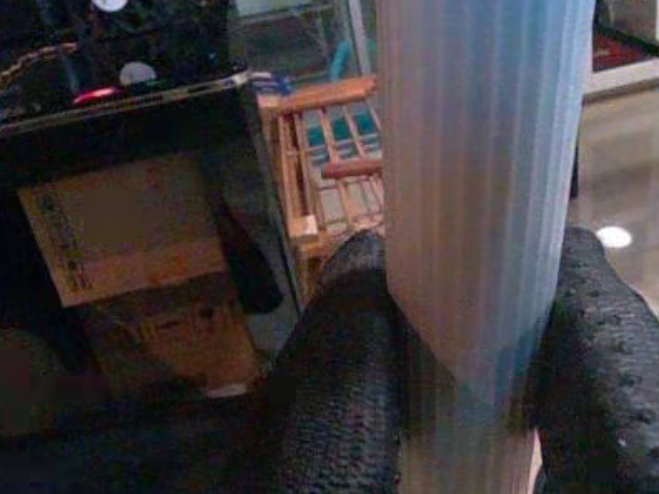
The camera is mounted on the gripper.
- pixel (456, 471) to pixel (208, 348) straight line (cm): 101.2
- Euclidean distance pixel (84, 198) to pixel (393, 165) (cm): 86.6
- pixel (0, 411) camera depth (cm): 102.7
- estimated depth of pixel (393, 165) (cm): 7.1
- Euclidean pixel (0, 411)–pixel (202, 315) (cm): 30.4
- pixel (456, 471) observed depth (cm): 9.0
